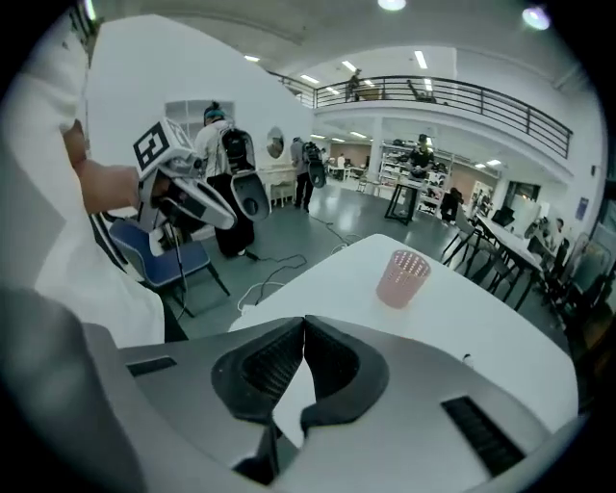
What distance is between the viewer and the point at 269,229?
2136 millimetres

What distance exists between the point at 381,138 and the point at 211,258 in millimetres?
4765

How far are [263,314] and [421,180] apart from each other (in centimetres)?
346.9

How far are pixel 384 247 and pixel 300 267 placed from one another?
1.084m

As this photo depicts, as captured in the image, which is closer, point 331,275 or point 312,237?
point 331,275

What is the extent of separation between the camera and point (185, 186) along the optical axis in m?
0.157

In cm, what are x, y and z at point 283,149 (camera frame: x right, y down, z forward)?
(-45.0, -190.9, 263.1)

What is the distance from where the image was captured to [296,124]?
2624 mm

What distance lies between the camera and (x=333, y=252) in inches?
67.84

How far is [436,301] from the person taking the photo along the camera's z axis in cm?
28.5

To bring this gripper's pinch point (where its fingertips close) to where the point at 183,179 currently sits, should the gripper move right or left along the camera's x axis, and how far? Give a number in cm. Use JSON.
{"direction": "left", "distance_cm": 16.8}

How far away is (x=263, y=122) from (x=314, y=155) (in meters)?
1.100

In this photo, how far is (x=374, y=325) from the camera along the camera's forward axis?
0.817 ft

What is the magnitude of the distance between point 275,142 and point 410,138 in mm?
4018

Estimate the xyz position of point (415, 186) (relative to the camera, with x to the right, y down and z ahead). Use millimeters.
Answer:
(1982, -1050, 2180)

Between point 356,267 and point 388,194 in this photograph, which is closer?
point 356,267

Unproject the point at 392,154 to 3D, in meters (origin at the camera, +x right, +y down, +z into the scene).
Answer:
(2.475, -2.572, 3.440)

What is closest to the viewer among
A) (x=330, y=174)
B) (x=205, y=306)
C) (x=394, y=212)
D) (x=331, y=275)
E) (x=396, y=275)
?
(x=396, y=275)

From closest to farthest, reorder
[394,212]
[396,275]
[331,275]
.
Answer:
[396,275], [331,275], [394,212]

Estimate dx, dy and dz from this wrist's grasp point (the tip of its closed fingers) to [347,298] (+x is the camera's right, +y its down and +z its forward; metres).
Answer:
(0.101, 0.067, 0.201)

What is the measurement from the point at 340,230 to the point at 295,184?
1562 mm

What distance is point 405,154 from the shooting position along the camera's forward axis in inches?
124.54

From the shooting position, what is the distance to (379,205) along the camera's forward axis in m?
3.401

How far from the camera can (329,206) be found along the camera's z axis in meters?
3.080

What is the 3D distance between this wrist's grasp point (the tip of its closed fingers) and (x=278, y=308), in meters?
0.193

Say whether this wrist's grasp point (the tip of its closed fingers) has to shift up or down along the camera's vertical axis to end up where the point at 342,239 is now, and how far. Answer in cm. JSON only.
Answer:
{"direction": "up", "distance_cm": 12.2}

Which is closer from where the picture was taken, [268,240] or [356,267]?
[356,267]
